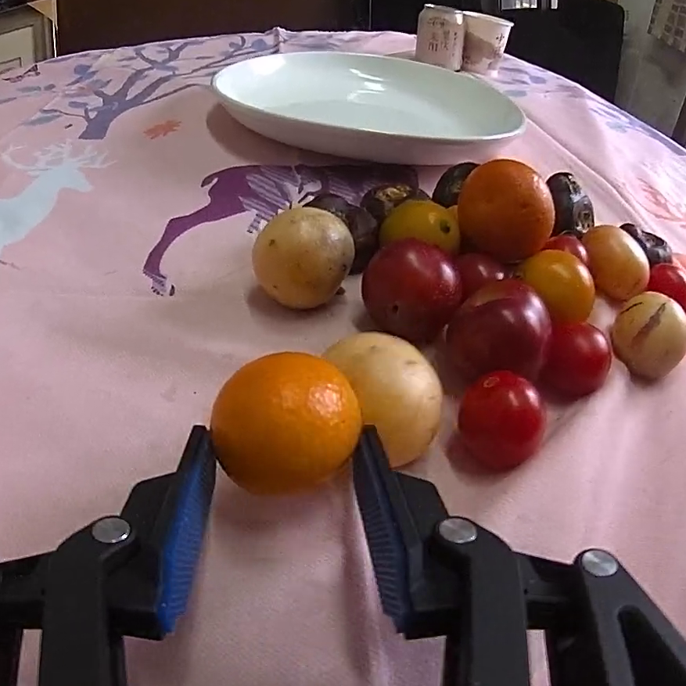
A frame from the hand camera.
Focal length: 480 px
(1) If the pale yellow round fruit near (x=396, y=384) is pushed straight away from the red tomato near (x=500, y=412), which way does the pale yellow round fruit near (x=396, y=384) slide in the image, left or right?
Solution: Left.
(2) A person facing the same way as the camera: which side of the pale yellow round fruit near (x=396, y=384) is the red tomato near (x=500, y=412) on for them, left or right?
Solution: Right.
